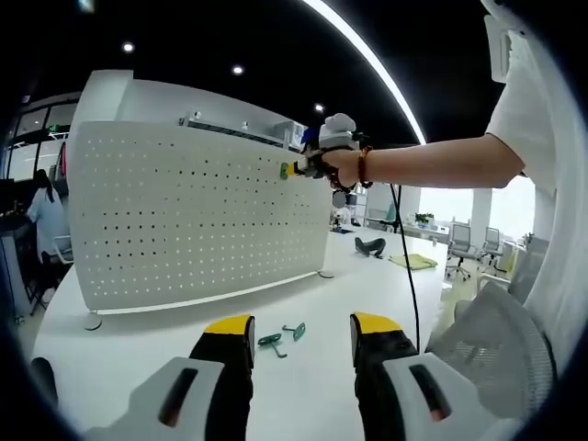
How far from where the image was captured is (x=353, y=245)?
1146mm

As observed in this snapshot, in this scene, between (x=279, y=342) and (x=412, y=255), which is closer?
(x=279, y=342)

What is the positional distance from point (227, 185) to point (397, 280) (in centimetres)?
63.6

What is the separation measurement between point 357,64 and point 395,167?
2849 millimetres

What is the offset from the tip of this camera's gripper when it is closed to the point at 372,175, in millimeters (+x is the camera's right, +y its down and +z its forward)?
(119, -129, 162)

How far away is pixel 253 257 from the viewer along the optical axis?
468 millimetres

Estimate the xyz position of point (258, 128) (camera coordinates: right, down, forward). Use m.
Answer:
(-0.693, -1.673, 3.008)

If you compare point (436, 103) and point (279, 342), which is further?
point (436, 103)

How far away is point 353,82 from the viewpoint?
2.43m

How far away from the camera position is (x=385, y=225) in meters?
2.29

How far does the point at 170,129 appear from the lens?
273 millimetres

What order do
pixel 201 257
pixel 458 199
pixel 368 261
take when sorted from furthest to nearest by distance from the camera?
pixel 458 199, pixel 368 261, pixel 201 257

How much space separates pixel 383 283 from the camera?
60.2 centimetres

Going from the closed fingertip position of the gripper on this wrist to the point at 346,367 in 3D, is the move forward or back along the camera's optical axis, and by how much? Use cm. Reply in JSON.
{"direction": "forward", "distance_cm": 12.0}

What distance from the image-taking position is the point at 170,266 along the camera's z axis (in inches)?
12.73

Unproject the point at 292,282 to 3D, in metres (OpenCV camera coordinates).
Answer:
(-0.019, 0.171, 0.564)

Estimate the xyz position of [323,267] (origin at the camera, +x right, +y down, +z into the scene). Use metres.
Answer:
(0.095, 0.161, 0.721)

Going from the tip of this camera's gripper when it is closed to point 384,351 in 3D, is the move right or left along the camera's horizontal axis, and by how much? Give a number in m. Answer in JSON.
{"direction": "right", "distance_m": 0.039}

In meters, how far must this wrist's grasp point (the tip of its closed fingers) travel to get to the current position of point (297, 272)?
0.48

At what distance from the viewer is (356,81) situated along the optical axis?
2388mm

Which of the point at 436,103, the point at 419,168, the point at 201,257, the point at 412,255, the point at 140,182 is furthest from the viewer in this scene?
the point at 436,103

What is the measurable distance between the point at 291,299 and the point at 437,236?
335.5 cm

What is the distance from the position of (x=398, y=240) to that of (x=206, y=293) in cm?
154.3

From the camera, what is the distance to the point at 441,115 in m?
2.54

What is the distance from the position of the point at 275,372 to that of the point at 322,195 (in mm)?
511

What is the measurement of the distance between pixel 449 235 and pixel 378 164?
3723 millimetres

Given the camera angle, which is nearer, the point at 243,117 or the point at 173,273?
the point at 173,273
